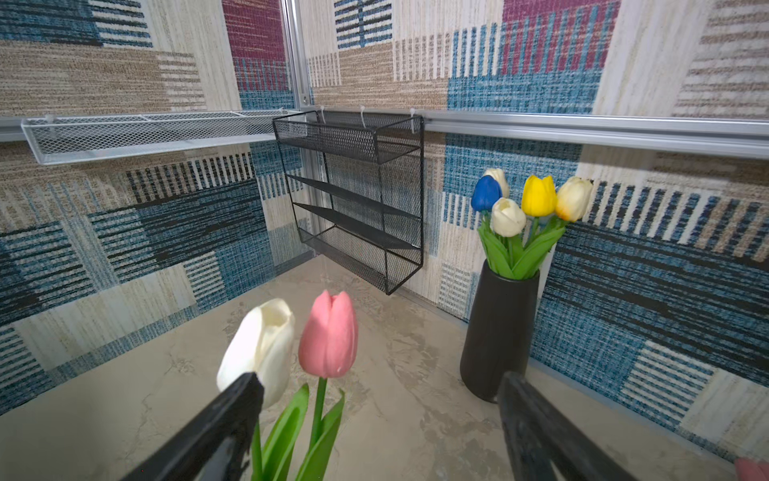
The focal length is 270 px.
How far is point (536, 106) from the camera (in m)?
0.394
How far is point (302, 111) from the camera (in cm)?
70.1
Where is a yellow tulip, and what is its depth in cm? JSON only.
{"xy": [538, 203], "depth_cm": 30.3}
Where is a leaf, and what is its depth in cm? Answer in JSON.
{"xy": [316, 461], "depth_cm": 16.0}
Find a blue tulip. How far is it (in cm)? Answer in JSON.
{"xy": [487, 194], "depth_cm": 32.6}
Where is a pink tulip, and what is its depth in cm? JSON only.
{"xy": [329, 336], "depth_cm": 15.2}
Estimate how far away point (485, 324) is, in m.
0.386
